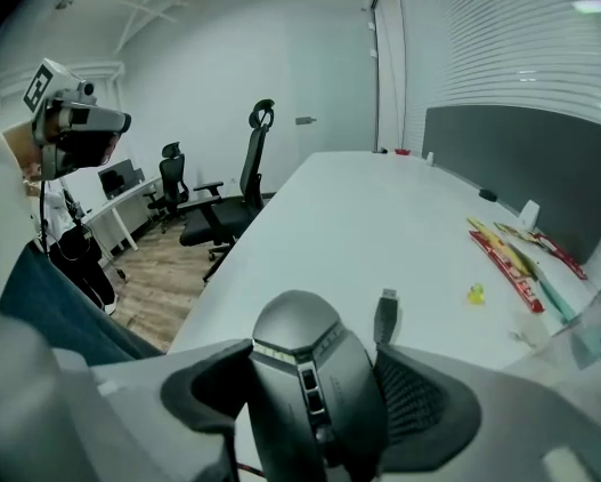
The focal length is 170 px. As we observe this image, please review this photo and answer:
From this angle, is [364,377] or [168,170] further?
[168,170]

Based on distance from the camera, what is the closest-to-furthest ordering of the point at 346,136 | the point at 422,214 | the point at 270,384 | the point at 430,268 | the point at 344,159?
the point at 270,384, the point at 430,268, the point at 422,214, the point at 344,159, the point at 346,136

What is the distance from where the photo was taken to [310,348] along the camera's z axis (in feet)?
0.242

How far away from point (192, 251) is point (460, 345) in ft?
6.797

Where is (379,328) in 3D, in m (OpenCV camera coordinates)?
(0.059, 0.065, 0.111)

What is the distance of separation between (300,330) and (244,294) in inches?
4.17

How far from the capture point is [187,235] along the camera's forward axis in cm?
97.1

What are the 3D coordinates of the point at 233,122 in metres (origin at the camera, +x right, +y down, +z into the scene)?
(-0.891, -1.550, 1.997)

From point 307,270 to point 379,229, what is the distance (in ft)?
0.423

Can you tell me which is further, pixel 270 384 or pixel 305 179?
pixel 305 179

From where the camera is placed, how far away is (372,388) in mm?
61

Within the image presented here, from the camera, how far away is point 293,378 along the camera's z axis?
6.3 cm

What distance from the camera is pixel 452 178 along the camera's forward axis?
0.455 m

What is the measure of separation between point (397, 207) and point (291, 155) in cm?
210.4

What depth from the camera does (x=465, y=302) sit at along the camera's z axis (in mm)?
115

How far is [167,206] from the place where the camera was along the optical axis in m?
2.288

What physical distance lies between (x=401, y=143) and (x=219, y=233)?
134.7 centimetres

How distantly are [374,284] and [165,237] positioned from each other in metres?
2.814

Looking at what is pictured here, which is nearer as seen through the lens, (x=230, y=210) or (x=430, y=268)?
(x=430, y=268)

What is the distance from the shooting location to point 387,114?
1534mm

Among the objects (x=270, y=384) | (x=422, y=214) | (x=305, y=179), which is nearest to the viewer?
(x=270, y=384)

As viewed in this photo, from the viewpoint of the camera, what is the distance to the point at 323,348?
7.5 centimetres

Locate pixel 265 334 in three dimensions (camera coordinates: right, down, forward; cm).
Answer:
(-2.0, 4.9, 8.3)
